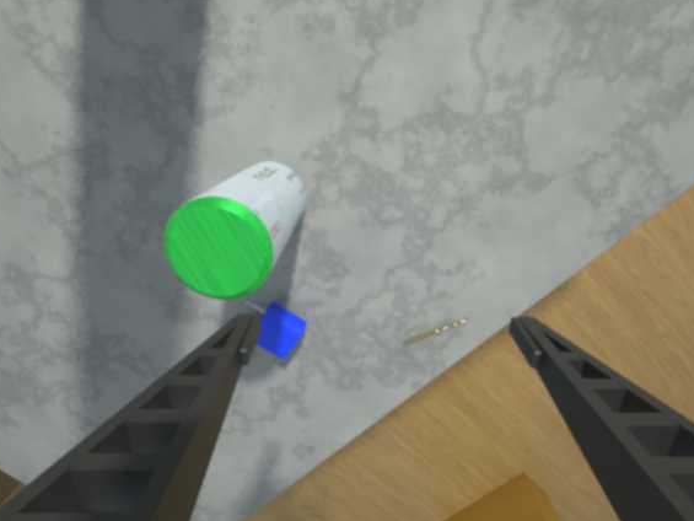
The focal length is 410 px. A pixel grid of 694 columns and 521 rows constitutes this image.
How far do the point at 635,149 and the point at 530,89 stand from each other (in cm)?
9.3

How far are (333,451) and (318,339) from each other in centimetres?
13.2

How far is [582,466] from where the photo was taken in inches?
54.27

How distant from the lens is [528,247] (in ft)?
1.081

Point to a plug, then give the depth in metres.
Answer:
(278,328), 0.336 metres

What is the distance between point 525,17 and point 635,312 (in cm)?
119.0

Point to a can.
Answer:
(235,231)

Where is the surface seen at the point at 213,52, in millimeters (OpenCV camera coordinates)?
(-92, -144, 288)

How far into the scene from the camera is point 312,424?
1.314 ft

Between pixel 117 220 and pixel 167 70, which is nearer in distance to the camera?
pixel 167 70

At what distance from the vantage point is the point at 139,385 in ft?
1.280

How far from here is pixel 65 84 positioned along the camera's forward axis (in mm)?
298

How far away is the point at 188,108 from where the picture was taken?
0.301 metres

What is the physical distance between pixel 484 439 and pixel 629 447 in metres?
1.462

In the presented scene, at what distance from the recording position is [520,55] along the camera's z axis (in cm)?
28.2

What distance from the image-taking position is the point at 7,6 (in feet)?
0.928

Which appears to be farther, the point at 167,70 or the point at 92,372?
the point at 92,372

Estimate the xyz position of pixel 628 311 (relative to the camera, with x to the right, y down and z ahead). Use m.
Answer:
(0.816, 0.149, 1.168)
